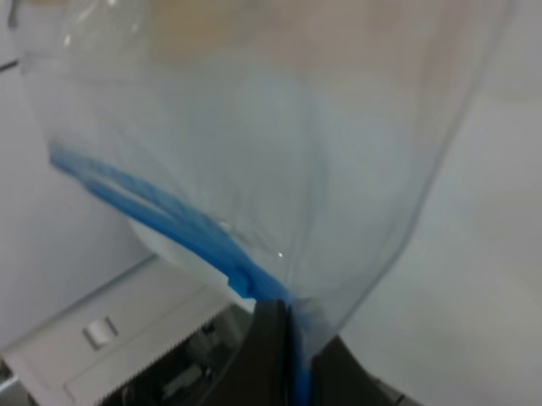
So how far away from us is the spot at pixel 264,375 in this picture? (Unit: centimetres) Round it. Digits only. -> 8
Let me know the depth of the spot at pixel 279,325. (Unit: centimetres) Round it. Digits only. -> 10
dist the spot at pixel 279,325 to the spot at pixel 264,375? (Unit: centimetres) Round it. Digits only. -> 2
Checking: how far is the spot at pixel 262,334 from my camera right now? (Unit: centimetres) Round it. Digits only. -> 10
